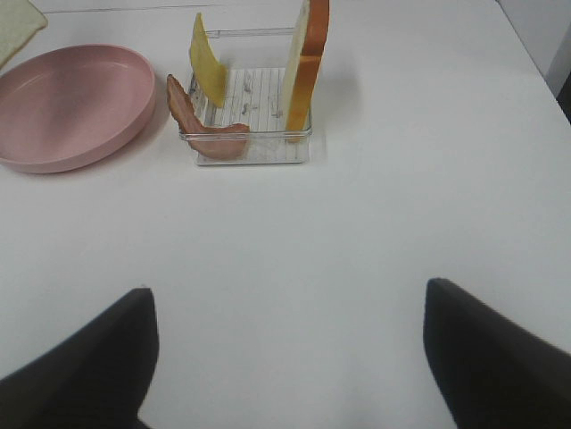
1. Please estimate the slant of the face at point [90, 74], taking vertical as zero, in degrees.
78
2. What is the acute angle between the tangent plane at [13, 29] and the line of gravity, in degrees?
54
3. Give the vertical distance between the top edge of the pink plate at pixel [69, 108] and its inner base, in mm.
25
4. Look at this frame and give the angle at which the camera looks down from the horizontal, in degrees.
53
